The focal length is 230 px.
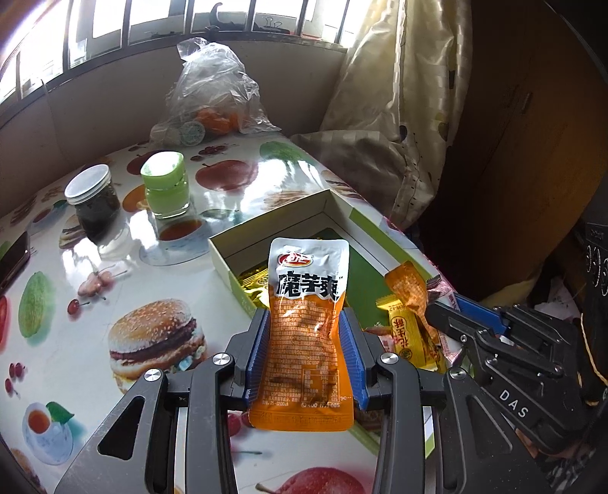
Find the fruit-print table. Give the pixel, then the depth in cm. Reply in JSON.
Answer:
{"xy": [114, 296], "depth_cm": 16.8}

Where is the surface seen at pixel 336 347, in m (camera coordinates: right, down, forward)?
(0.018, 0.049, 0.118)

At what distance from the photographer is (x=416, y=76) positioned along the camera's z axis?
1.302ft

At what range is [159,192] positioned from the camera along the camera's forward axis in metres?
0.21

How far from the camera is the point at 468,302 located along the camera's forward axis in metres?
0.14

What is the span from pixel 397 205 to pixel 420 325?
0.45 m

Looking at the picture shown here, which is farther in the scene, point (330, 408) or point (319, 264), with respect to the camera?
point (319, 264)

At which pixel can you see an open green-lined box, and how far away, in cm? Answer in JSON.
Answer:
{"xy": [338, 213], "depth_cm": 26.1}

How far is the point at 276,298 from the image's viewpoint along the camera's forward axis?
5.25 inches

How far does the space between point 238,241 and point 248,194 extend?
10.0 cm

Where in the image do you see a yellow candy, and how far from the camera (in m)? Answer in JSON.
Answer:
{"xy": [403, 334], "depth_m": 0.173}

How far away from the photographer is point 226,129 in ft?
1.23

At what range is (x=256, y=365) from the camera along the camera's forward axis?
82 millimetres

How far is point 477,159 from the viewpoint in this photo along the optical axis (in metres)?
0.58

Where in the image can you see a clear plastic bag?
(217, 91)

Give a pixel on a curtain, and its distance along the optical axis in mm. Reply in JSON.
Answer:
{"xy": [399, 106], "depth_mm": 435}

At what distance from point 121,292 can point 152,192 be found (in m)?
0.11

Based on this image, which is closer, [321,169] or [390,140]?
[321,169]

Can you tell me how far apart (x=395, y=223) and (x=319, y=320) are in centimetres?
50.2

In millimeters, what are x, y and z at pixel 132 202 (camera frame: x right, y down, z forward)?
(-225, -70, 246)

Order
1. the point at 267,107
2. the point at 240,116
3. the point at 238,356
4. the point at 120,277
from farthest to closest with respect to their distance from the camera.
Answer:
the point at 267,107, the point at 240,116, the point at 120,277, the point at 238,356

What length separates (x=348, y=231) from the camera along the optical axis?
0.26 metres

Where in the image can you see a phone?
[13,258]
